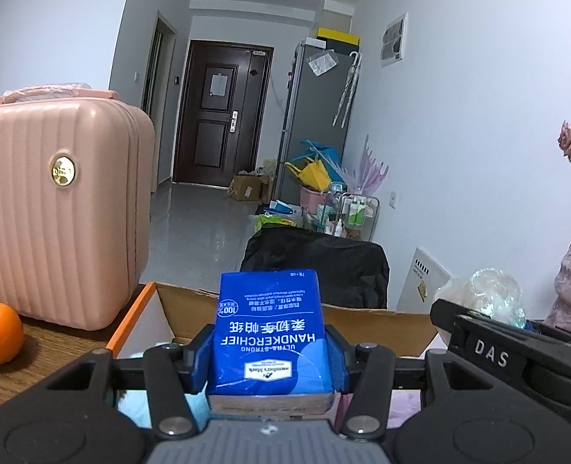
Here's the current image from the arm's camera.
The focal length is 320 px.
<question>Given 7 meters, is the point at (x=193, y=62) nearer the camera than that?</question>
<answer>Yep</answer>
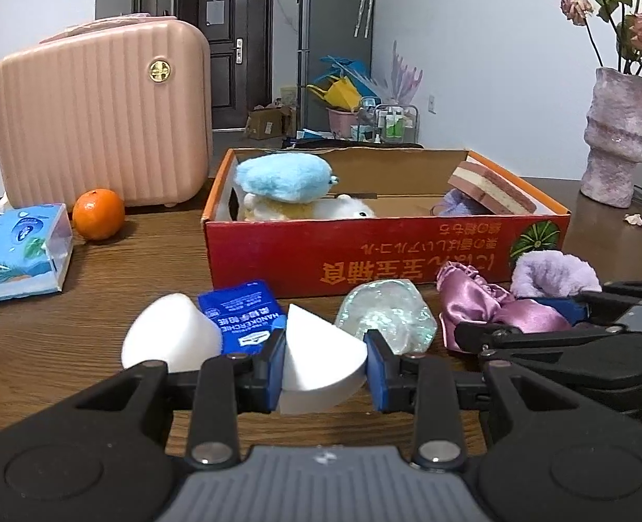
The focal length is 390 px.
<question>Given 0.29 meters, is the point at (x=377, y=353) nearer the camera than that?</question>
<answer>Yep</answer>
